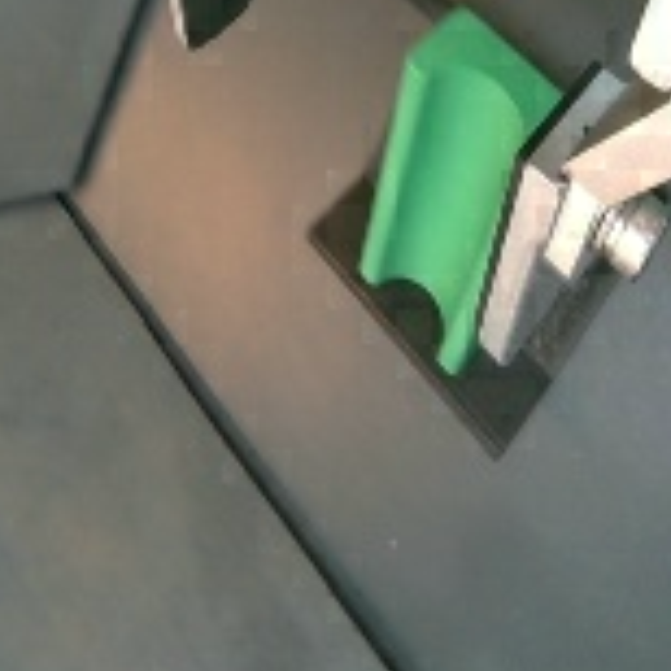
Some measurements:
**what is distance of pixel (267,246) to the camera
(in millimetres)**
388 millimetres

**distance from camera to pixel (19,533) (millimetres)?**
386 millimetres

**Is pixel (294,241) nearer than 600 millimetres to the camera or not?**
Yes

